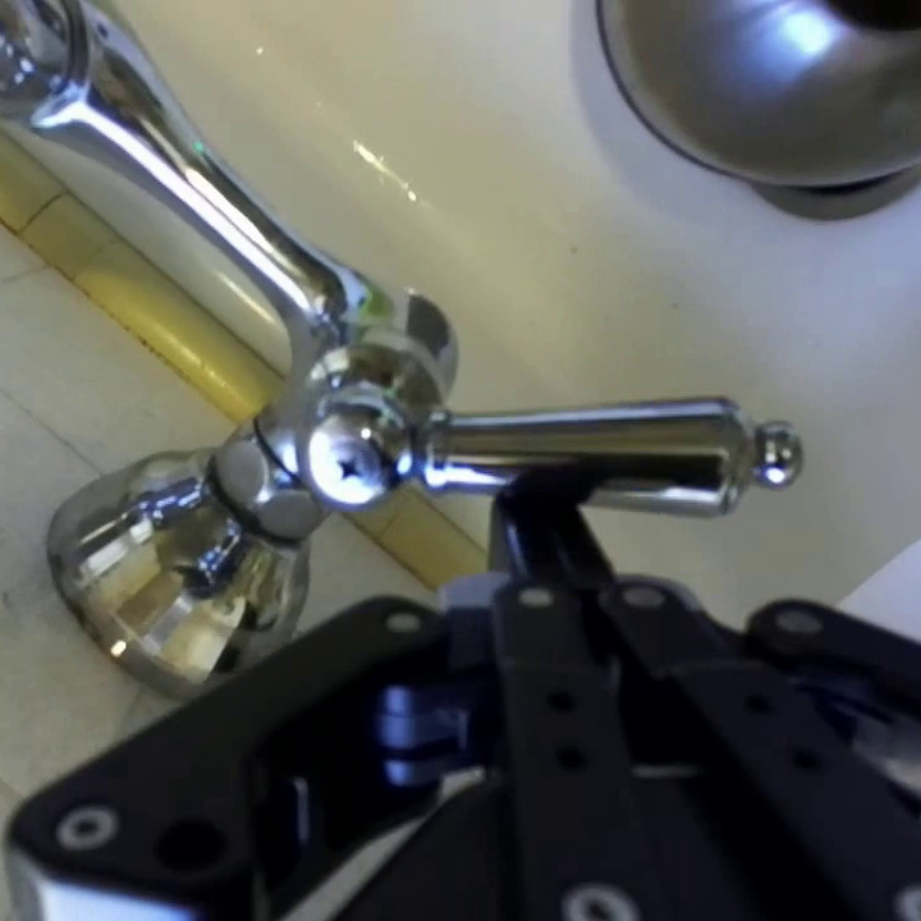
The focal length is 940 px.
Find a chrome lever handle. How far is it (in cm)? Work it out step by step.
Position in the image: (668, 456)
Edges: (418, 457), (801, 457)
Size in the image = 801 - 418 = 383 px
True size ≈ 6.1 cm
Depth = focal length * true size / size in the image = 940 * 6.1 / 383 = 15.0 cm
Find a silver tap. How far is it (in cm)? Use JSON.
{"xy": [174, 541], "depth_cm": 22.9}
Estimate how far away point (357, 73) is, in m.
0.47
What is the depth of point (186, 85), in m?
0.47
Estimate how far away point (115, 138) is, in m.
0.20
